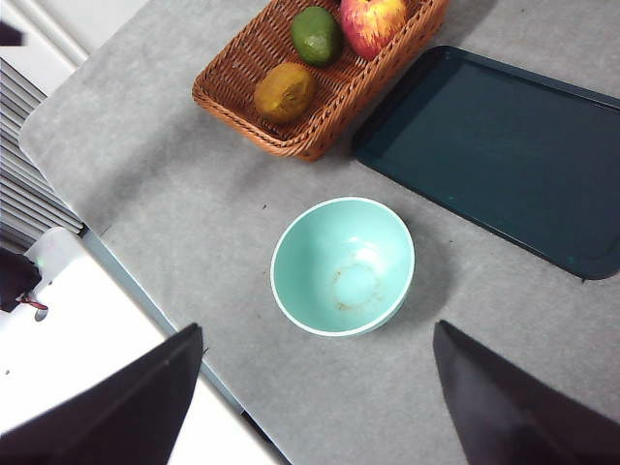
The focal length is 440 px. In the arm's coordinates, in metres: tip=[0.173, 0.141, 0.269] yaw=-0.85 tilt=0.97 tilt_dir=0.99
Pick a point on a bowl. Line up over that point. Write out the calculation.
Bowl: at (342, 266)
Going straight down, the gripper lands at: (435, 437)
Offset right in the picture ~ -0.065 m
Offset up in the picture ~ 0.145 m
Picture right, in the arm's axes = (cos(yaw), sin(yaw)) = (cos(-0.85), sin(-0.85)) = (0.660, -0.751)
Picture up, in the arm's axes = (-sin(yaw), cos(yaw)) = (0.751, 0.660)
Move = offset right * picture right + offset up * picture up = -0.065 * (0.660, -0.751) + 0.145 * (0.751, 0.660) = (0.066, 0.145) m
New position = tip + move = (0.173, 0.141) + (0.066, 0.145) = (0.239, 0.286) m
Length of the move = sqrt(0.066**2 + 0.145**2) = 0.159 m
Lined up before the move (within 0.02 m)? 0.159 >= 0.02, so no
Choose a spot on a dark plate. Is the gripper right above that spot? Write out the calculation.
Dark plate: at (504, 154)
Going straight down, the gripper lands at: (435, 437)
Offset right in the picture ~ 0.093 m
Offset up in the picture ~ 0.231 m
Picture right, in the arm's axes = (cos(yaw), sin(yaw)) = (cos(-0.85), sin(-0.85)) = (0.660, -0.751)
Picture up, in the arm's axes = (-sin(yaw), cos(yaw)) = (0.751, 0.660)
Move = offset right * picture right + offset up * picture up = 0.093 * (0.660, -0.751) + 0.231 * (0.751, 0.660) = (0.235, 0.083) m
New position = tip + move = (0.173, 0.141) + (0.235, 0.083) = (0.408, 0.224) m
Length of the move = sqrt(0.235**2 + 0.083**2) = 0.249 m
Lined up (within 0.02 m)? 0.249 >= 0.02, so no
